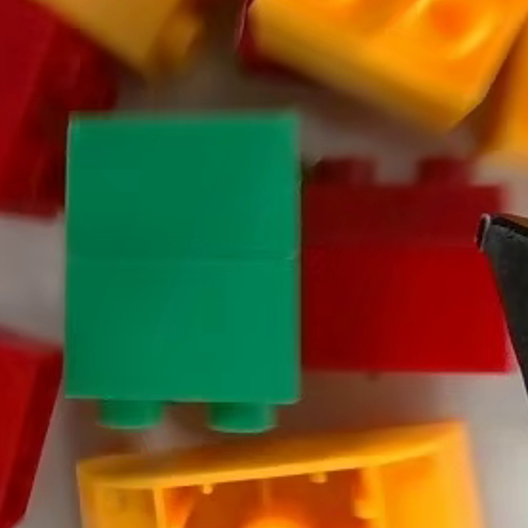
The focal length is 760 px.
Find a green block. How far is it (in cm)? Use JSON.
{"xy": [180, 256], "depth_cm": 9.8}
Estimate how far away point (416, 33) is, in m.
0.09
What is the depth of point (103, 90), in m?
0.12
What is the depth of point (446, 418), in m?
0.12
